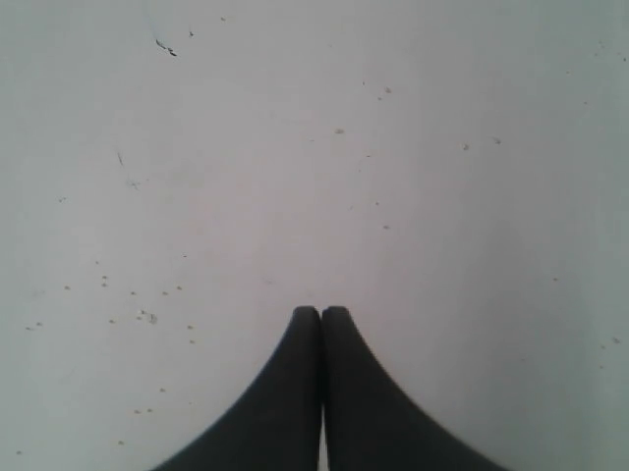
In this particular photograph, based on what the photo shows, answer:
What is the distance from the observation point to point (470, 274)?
10.72 inches

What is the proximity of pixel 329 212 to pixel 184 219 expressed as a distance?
0.078 meters

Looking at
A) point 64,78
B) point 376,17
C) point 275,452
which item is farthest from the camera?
point 376,17

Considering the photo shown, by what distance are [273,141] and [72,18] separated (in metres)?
0.129

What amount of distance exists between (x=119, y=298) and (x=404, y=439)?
21.0 centimetres

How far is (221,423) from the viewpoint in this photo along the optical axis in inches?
2.76

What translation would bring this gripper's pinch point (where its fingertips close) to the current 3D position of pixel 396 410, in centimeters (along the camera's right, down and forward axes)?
(1.1, -0.2, -4.7)

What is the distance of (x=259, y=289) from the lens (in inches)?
10.01

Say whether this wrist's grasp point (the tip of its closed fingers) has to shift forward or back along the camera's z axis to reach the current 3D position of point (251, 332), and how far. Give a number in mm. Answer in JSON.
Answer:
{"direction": "forward", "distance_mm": 130}

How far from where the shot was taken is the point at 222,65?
0.906ft

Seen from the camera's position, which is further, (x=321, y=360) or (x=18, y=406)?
(x=18, y=406)

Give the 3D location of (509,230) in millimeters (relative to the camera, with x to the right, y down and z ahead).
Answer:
(113, 9, 280)

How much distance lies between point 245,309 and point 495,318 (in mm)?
138

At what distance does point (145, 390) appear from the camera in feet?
0.776

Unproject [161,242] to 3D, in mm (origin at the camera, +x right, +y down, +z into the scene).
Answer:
(-79, 15, 252)

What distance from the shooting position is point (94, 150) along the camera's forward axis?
0.842ft

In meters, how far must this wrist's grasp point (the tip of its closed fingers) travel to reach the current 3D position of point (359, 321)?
0.143

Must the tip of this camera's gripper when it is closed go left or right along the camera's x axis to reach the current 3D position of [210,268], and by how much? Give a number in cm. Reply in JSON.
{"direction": "left", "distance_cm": 5.5}

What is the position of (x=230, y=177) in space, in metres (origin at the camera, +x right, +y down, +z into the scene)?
(-0.045, -0.020, 0.264)

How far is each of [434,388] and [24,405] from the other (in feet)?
0.660

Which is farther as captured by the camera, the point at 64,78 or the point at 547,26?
the point at 547,26

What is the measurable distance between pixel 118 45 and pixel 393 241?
187mm

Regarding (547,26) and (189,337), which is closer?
(189,337)

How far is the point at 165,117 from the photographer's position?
10.46 inches

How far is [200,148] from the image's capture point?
265 mm

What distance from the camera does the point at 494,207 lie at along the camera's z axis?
28.2cm

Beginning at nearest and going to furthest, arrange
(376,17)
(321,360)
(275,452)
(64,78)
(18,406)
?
(275,452) < (321,360) < (18,406) < (64,78) < (376,17)
